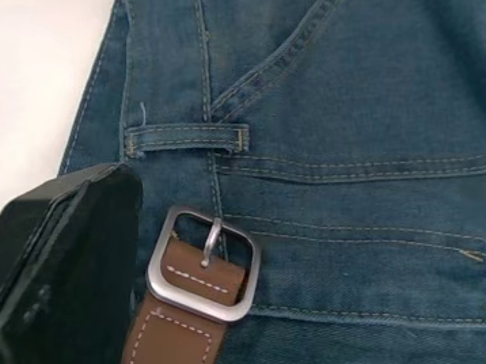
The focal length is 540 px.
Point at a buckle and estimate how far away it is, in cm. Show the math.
Location: (167, 292)
Endpoints: (155, 246), (255, 284)
Span in pixels = √((255 - 155)² + (284 - 246)²) = 107 px
Real span ≈ 3.9 cm
Distance = focal length × real span / span in pixels = 540 × 3.9 / 107 = 19.7 cm
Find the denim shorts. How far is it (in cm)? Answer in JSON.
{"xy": [335, 110], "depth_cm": 26.1}
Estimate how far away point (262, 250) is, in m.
0.214
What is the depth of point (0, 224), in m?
0.067
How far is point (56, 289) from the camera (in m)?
0.062
